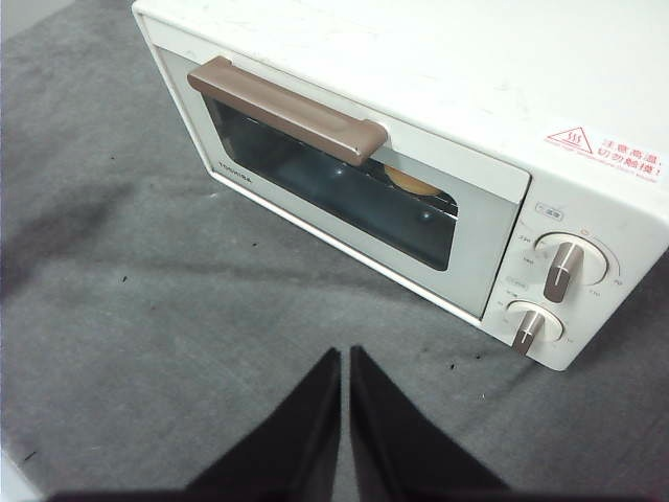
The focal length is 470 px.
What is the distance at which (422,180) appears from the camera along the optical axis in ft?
0.913

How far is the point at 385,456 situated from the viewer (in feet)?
0.243

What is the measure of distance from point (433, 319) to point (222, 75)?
250 mm

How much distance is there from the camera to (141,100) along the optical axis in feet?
1.985

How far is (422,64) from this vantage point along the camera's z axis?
0.869 ft

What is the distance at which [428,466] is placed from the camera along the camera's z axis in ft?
0.232

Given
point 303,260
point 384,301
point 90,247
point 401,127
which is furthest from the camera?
point 90,247

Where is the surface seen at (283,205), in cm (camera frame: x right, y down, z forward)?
(-5.5, -4.1, 43.7)

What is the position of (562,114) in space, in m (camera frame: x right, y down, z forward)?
(0.108, -0.067, 0.233)

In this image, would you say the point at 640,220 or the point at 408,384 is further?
the point at 408,384

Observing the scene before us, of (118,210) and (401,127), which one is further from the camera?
(118,210)

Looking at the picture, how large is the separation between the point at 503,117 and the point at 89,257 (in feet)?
1.348

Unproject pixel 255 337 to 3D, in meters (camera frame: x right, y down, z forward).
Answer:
(-0.075, 0.075, 0.404)

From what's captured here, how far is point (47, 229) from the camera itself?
494 mm

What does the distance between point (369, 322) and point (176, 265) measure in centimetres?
19.6

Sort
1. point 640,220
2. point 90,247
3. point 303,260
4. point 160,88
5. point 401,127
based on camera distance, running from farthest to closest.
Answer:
1. point 160,88
2. point 90,247
3. point 303,260
4. point 401,127
5. point 640,220

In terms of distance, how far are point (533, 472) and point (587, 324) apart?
0.123 metres

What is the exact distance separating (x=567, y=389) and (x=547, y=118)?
224mm

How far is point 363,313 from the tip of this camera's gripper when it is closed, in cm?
28.8

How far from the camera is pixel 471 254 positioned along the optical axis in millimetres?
304

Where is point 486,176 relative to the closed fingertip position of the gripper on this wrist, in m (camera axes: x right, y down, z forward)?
(0.072, -0.067, 0.118)

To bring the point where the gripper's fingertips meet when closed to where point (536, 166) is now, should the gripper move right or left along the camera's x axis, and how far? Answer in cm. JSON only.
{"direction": "right", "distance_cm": 8.9}

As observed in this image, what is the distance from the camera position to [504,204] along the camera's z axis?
0.250m

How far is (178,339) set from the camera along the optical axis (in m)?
0.410

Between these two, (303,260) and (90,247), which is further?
(90,247)

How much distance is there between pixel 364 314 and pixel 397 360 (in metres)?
0.050

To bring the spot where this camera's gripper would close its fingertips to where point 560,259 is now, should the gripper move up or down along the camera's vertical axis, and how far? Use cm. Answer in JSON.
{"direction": "up", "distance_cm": 2.5}
